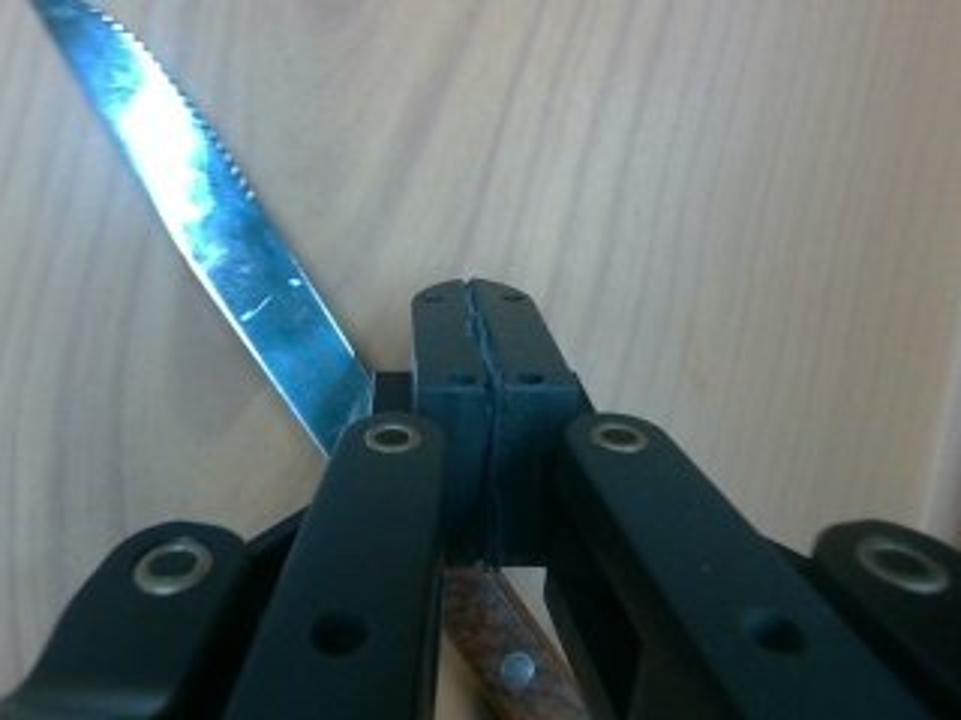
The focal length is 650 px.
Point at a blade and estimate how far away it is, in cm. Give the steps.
Location: (223, 232)
Edge pixels: (172, 232), (248, 184)
Apparent size = √((248 − 172)² + (232 − 184)²) = 90 px
True size ≈ 1.6 cm
Distance = focal length × true size / apparent size = 650 × 1.6 / 90 = 11.6 cm
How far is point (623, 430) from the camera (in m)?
0.077
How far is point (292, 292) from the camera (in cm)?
11.4
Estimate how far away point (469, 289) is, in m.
0.114
